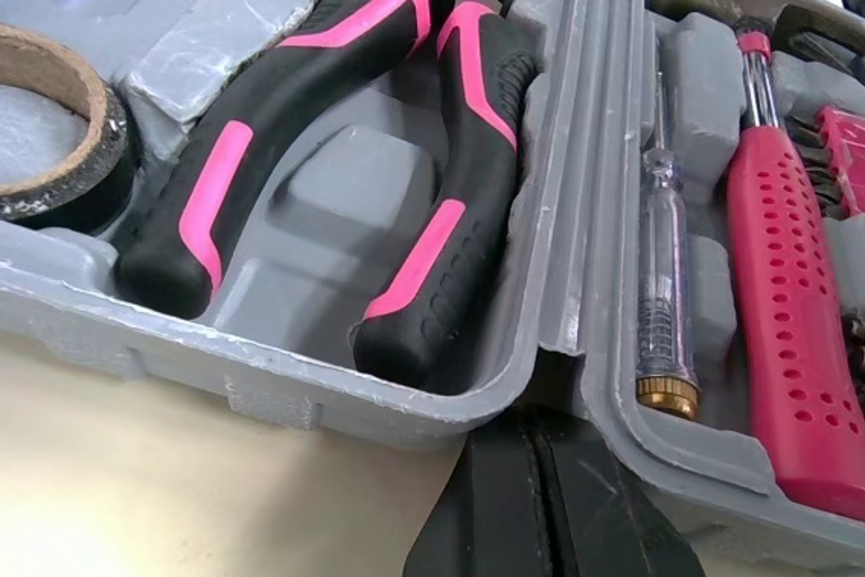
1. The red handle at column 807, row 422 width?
0.7 inches
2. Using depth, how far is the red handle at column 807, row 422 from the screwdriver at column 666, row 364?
1.0 inches
